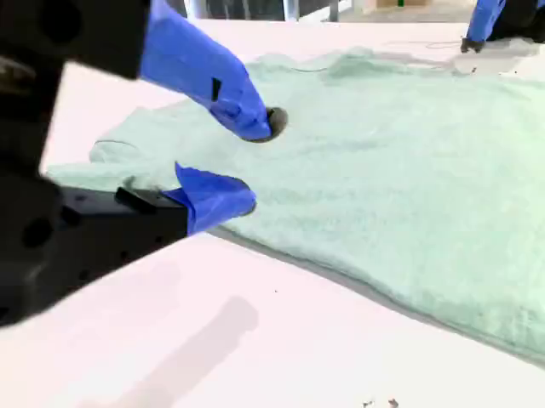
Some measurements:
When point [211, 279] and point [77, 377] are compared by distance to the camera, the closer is point [77, 377].
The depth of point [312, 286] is 6.8 inches.
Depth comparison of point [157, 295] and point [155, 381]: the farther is point [157, 295].
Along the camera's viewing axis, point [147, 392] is 5.4 inches out.
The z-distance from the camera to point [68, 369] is 5.7 inches.
